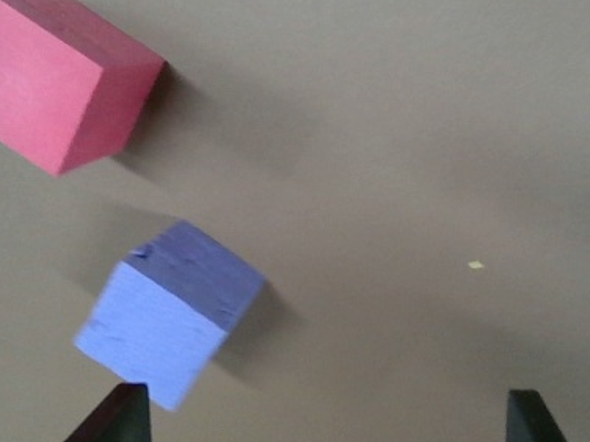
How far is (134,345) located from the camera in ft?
1.02

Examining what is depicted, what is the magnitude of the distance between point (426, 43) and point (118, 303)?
19.5 cm

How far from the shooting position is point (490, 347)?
329 mm

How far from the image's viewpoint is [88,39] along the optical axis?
0.953 feet

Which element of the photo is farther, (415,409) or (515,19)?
(415,409)

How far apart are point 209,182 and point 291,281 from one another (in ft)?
0.23

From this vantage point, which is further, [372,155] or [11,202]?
[11,202]

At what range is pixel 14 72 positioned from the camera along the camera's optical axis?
0.28m

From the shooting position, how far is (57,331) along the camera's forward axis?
0.40 metres

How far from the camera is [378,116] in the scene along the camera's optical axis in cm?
30.5

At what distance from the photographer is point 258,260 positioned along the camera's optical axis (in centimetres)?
34.9

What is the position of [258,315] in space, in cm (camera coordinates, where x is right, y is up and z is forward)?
(-2.0, -5.5, 36.0)

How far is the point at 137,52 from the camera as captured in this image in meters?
0.31

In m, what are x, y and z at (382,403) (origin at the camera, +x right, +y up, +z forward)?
(0.052, -0.107, 0.358)

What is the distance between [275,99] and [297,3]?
0.05 meters

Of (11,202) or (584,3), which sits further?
(11,202)

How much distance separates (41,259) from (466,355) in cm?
25.8
